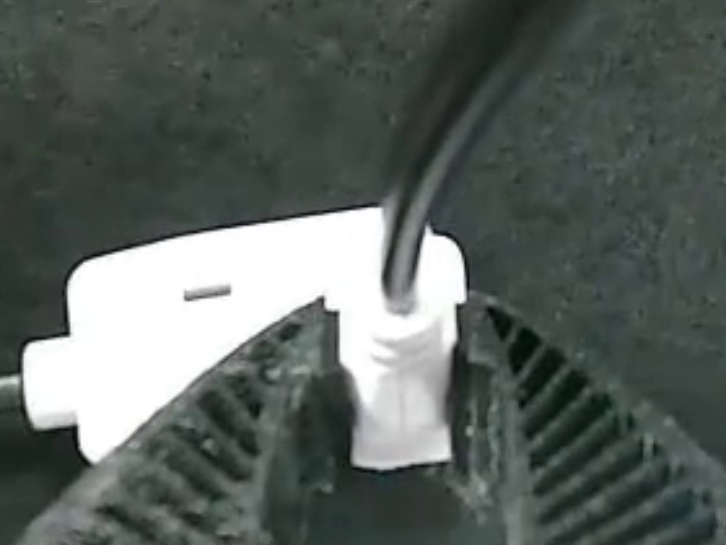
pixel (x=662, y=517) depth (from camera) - 10 cm
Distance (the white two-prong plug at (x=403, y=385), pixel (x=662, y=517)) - 4 cm
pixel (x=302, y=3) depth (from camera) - 19 cm
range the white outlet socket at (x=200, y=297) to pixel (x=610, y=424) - 7 cm
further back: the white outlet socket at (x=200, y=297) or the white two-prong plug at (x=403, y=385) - the white outlet socket
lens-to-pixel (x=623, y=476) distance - 10 cm
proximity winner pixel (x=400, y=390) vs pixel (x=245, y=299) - pixel (x=400, y=390)
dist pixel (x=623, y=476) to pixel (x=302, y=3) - 11 cm
